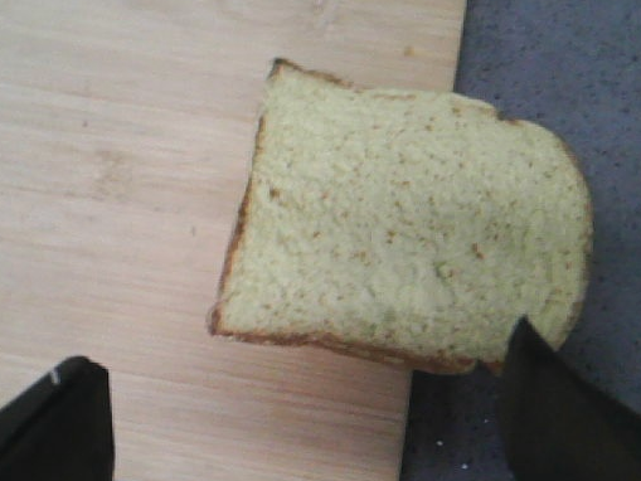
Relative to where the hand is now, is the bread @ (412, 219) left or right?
Right!
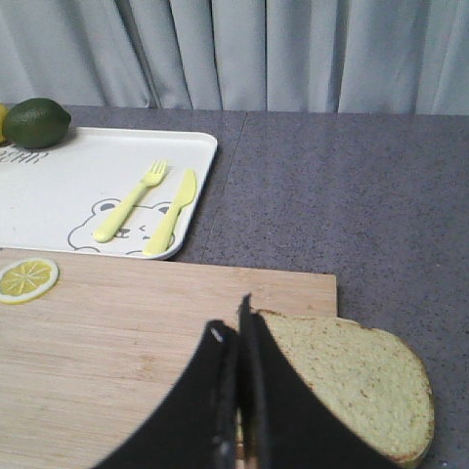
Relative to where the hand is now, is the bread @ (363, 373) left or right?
Right!
